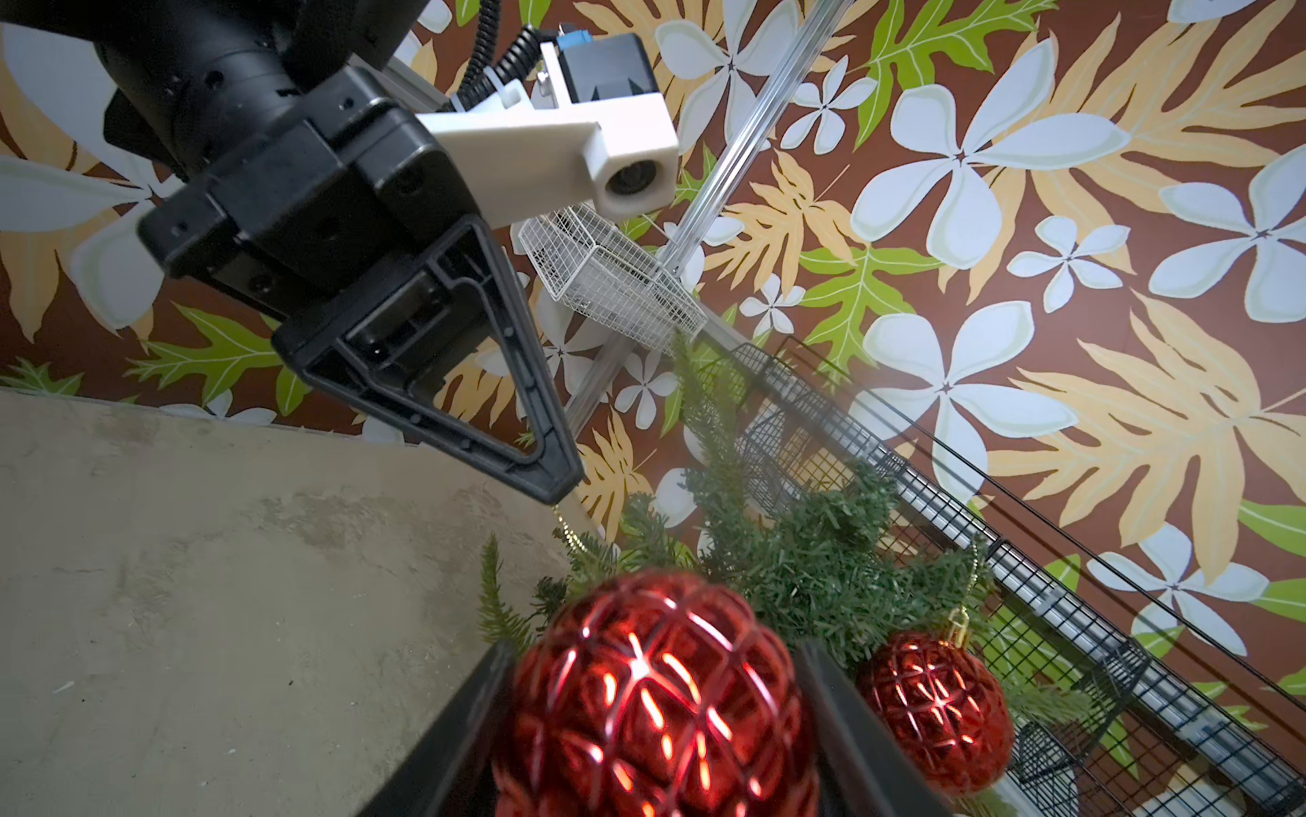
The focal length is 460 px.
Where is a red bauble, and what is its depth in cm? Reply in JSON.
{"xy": [660, 713], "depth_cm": 6.4}
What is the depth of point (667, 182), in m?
0.170
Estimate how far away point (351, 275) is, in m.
0.129
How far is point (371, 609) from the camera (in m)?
0.450
